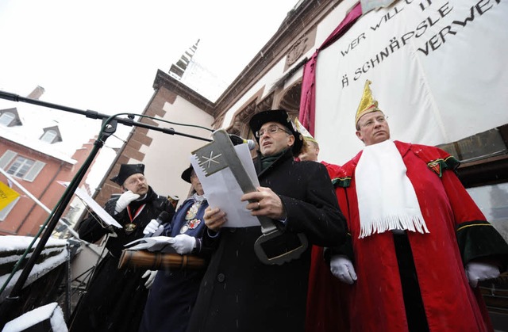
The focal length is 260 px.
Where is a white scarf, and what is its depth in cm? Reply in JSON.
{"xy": [386, 192], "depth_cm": 111.5}
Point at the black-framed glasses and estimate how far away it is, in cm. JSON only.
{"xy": [271, 131], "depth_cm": 123.6}
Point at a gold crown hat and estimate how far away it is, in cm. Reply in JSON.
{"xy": [366, 103], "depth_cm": 164.6}
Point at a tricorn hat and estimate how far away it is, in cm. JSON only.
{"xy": [280, 120], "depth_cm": 126.2}
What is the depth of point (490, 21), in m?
1.59
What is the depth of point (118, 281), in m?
1.61
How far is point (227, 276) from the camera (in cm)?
89.9
